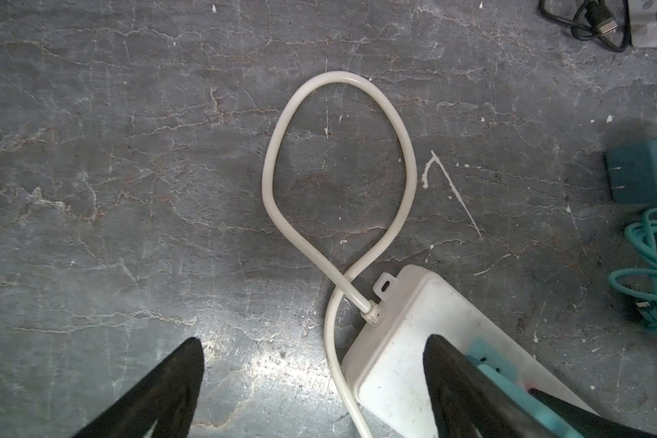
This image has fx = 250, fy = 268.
lateral correction for the white power strip at (423, 307)	right
the plug at (599, 16) left/right from fingers (cm; use signs: + is right)	20.9
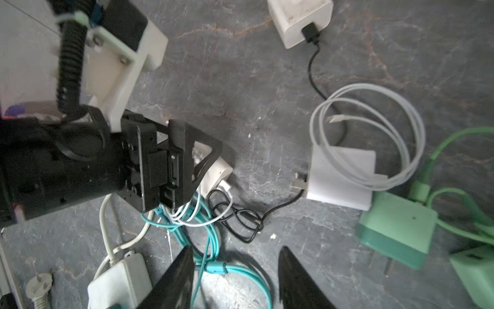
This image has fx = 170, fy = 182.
lateral correction for the white adapter at (292, 14)	right
